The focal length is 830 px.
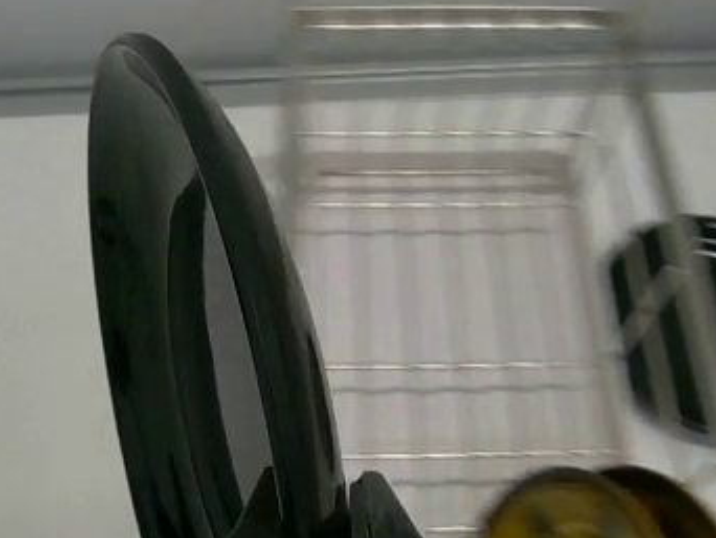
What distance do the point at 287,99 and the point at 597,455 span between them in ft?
1.052

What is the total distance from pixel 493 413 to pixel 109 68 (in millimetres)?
327

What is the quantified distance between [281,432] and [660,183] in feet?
1.032

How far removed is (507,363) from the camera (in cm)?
47.6

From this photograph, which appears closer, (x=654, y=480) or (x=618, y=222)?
(x=654, y=480)

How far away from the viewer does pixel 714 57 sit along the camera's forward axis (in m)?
0.645

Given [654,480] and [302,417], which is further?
[654,480]

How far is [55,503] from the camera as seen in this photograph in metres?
0.424

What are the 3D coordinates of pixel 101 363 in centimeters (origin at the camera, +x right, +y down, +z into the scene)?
(-14.9, 5.5, 47.2)

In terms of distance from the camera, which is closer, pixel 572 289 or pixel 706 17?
pixel 572 289

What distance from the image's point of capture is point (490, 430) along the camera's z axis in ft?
1.480

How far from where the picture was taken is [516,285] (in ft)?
1.662

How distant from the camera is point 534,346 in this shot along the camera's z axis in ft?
1.584

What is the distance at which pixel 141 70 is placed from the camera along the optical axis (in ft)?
0.538

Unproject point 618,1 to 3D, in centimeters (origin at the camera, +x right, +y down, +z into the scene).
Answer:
(18.8, -19.2, 62.2)

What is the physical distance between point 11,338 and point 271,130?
22.1 centimetres

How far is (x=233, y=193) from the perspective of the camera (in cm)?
12.8

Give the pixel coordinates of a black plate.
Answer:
[147, 275]
